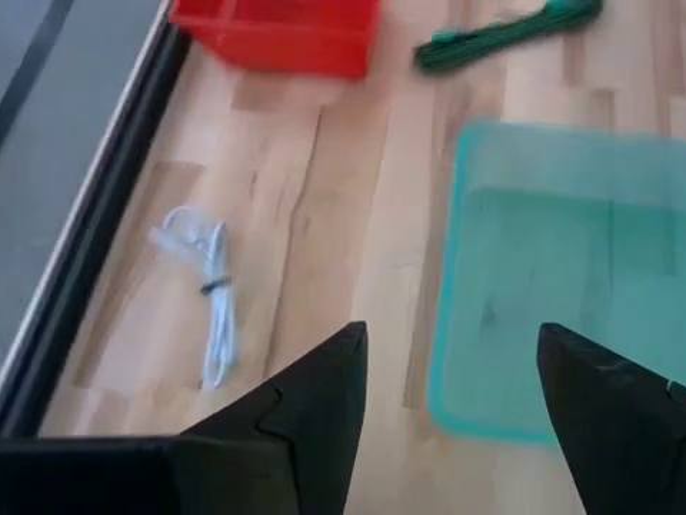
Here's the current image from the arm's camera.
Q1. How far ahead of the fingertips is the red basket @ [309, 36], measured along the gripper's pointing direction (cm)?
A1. 27.1cm.

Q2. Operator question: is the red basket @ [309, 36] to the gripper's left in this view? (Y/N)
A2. Y.

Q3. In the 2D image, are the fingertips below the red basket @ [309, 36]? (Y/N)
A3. Y.

